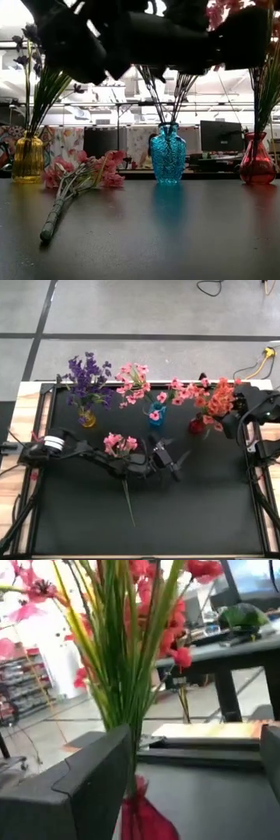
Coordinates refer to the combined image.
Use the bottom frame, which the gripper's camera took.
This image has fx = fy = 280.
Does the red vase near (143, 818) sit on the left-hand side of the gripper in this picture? Yes
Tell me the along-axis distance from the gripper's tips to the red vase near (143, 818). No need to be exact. Still 12 centimetres.
